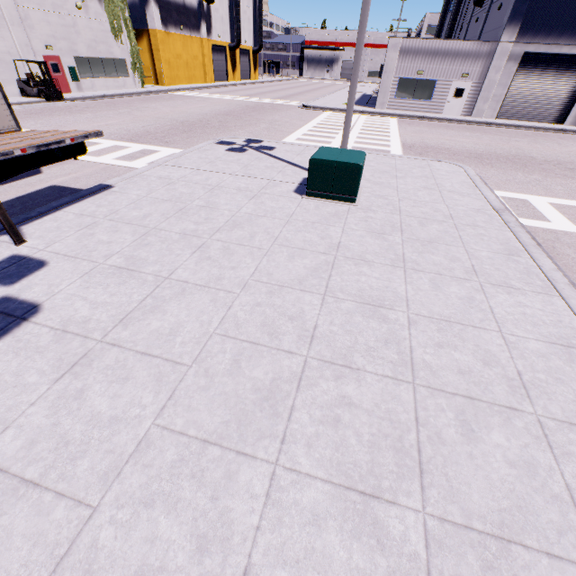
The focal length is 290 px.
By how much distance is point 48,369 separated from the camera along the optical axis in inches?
126

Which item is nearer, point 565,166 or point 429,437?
point 429,437

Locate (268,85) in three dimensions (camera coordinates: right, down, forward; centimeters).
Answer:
(-336, -3526, 5003)

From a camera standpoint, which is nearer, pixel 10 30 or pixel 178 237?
pixel 178 237

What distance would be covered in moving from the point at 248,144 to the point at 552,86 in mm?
26393

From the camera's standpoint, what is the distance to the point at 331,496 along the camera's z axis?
7.82 feet

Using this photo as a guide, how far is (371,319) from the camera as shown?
408cm

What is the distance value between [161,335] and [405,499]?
3117mm

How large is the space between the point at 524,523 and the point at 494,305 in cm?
302

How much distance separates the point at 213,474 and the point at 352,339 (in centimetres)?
217

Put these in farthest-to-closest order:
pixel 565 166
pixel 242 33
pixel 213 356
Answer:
pixel 242 33 > pixel 565 166 > pixel 213 356

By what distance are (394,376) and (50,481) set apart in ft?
11.1

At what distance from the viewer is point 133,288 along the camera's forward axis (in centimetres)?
439

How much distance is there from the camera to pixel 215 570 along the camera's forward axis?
78.9 inches

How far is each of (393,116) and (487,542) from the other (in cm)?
2803

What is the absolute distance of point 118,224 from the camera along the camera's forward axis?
19.7 ft

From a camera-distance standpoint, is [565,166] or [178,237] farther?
[565,166]

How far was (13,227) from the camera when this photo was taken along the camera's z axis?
5.07m

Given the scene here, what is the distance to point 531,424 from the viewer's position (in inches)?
117

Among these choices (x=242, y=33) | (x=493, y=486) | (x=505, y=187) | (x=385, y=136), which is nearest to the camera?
(x=493, y=486)

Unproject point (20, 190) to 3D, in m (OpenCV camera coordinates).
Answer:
(-7.28, -2.66, 7.84)

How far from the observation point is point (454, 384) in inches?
130

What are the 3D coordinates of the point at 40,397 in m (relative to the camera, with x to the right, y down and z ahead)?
(-2.53, 1.12, 2.95)
